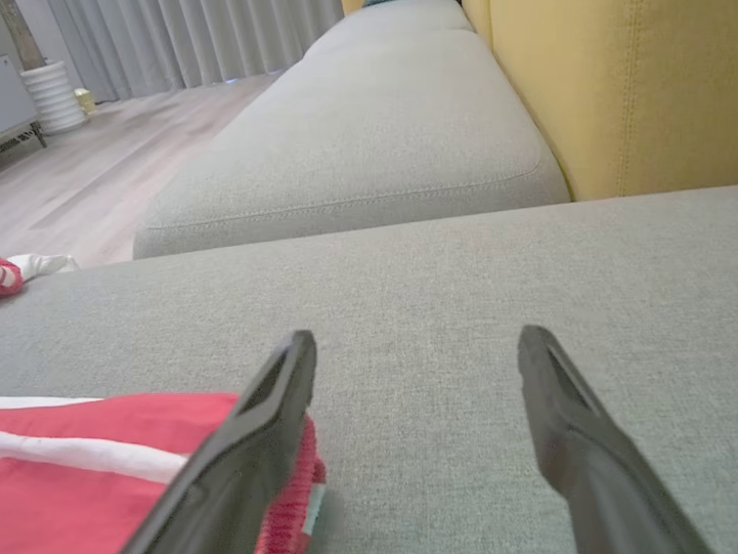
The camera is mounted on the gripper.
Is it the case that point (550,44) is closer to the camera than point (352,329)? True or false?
False.
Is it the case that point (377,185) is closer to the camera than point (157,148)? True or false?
True.
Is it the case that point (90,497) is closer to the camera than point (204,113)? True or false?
True.
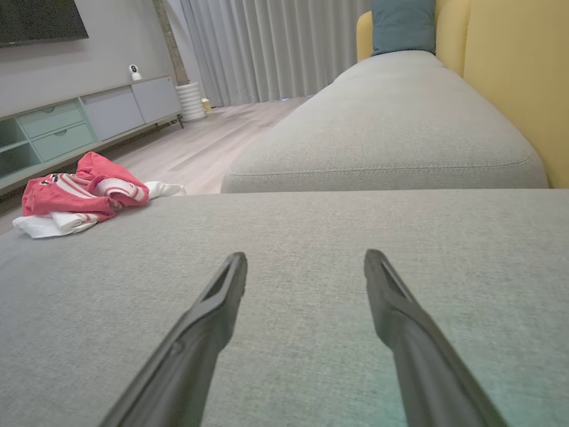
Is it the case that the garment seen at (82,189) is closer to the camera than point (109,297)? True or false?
False.
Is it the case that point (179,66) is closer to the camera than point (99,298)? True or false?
False.
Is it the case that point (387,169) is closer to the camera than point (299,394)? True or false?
False.
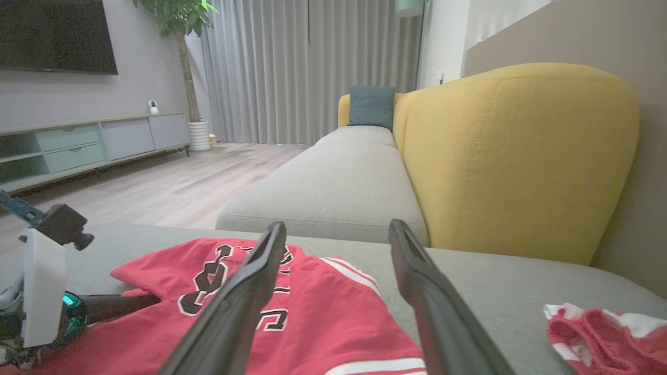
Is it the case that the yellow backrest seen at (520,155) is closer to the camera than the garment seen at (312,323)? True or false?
False.
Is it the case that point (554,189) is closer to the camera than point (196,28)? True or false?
True.
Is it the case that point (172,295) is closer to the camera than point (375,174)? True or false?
True.
